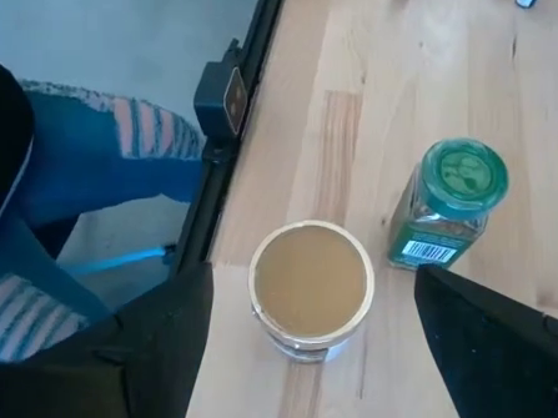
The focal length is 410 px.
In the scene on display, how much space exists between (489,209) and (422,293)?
0.124 meters

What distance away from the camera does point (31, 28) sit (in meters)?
1.687

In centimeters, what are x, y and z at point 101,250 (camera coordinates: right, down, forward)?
(-50.8, 11.8, 116.0)

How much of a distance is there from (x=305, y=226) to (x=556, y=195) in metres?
0.239

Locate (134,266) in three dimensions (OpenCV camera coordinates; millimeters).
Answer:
(-406, 161, 1134)

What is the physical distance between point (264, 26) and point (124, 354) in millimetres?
415

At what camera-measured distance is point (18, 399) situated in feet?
0.124

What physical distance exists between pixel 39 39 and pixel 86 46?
8.79 inches

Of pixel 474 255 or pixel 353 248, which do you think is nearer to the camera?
pixel 353 248

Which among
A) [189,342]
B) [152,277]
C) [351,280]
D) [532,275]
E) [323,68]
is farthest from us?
[152,277]

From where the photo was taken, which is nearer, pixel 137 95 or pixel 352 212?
pixel 352 212

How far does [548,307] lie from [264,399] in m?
0.206

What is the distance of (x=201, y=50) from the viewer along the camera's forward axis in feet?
5.131

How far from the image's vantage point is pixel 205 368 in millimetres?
276

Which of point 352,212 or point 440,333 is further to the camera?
point 352,212

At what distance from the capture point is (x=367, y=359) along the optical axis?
271mm

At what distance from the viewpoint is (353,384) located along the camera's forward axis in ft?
0.870

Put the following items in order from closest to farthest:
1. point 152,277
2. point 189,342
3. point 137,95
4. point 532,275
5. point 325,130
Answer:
point 189,342 < point 532,275 < point 325,130 < point 152,277 < point 137,95

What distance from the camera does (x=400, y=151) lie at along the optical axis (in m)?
0.344

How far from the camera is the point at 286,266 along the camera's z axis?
0.191m

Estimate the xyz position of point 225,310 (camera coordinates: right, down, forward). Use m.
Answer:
(-0.039, 0.073, 0.293)

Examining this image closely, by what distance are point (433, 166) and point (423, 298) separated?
12.6 cm

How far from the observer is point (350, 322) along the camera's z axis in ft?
0.578
